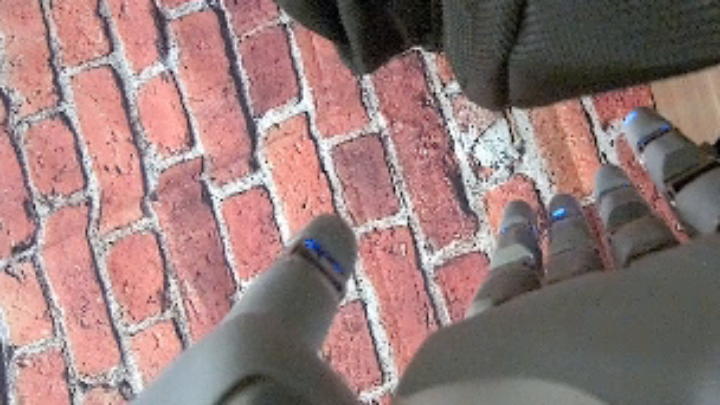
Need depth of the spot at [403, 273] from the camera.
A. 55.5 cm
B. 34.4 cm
A
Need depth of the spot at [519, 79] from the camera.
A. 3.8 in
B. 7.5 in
A
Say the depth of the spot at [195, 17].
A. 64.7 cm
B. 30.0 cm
A
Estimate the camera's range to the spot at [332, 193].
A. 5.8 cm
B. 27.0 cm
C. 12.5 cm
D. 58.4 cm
D
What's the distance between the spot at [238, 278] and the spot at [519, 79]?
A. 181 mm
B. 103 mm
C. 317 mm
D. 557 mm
D
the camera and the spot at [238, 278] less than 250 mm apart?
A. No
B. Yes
A
